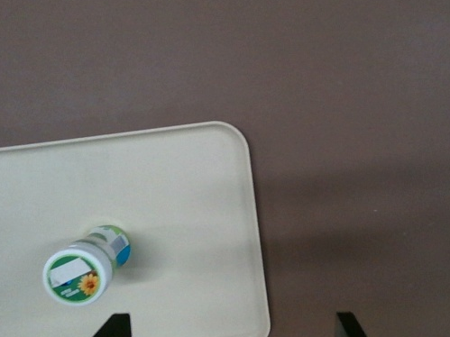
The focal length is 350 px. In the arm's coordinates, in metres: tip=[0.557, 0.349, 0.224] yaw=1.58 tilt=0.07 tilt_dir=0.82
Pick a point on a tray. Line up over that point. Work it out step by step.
Tray: pixel (189, 204)
Where the gripper would land: (237, 207)
Offset right in the image ~ -0.052 m
Offset up in the image ~ 0.004 m
Image right, in the arm's axes = (cos(yaw), sin(yaw)) = (cos(1.58), sin(1.58)) = (-0.009, 1.000)
Image up, in the arm's axes = (-sin(yaw), cos(yaw)) = (-1.000, -0.009)
Move = offset right * image right + offset up * image up = -0.052 * (-0.009, 1.000) + 0.004 * (-1.000, -0.009) = (-0.004, -0.052) m
Target = tip + move = (0.557, 0.349) + (-0.004, -0.052) = (0.553, 0.297) m
Distance to move = sqrt((-0.004)**2 + (-0.052)**2) = 0.052 m
Lined up before the move (within 0.02 m)? 0.052 >= 0.02, so no
